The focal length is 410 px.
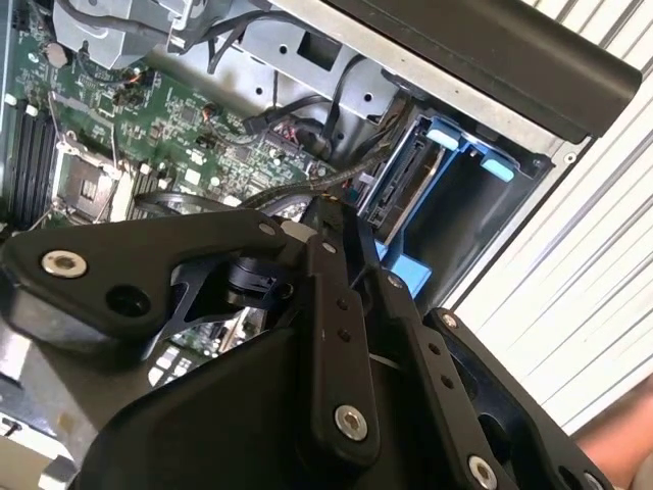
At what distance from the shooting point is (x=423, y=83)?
0.182 m

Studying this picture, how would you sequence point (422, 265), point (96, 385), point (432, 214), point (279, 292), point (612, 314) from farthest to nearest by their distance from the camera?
point (612, 314) → point (432, 214) → point (422, 265) → point (279, 292) → point (96, 385)

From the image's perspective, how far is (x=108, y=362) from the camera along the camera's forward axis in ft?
0.213

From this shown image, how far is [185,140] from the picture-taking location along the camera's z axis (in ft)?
1.211

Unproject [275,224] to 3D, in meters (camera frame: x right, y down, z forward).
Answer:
(-0.015, -0.006, 0.120)

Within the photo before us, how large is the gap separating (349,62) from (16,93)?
1.087 ft

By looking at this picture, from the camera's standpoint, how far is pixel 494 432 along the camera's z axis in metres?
0.094

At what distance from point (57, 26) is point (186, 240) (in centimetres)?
26.8

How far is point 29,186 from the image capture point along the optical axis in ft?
1.357

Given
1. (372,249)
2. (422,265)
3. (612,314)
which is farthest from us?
(612,314)

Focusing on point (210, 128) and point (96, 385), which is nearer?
point (96, 385)

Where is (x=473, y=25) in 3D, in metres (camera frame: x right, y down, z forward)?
(0.063, -0.093, 0.169)

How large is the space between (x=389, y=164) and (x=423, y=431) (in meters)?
0.170

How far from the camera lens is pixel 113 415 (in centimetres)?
6.0

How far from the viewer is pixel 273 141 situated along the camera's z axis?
352mm

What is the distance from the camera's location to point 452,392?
3.16 inches

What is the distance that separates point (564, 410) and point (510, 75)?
1.422 ft

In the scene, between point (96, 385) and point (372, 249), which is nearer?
point (96, 385)

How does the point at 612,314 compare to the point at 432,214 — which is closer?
the point at 432,214

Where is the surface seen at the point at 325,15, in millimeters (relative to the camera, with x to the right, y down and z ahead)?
(0, -101, 177)

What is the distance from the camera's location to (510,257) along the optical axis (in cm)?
38.7

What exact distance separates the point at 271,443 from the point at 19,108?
44.3cm

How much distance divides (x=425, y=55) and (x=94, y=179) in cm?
35.3
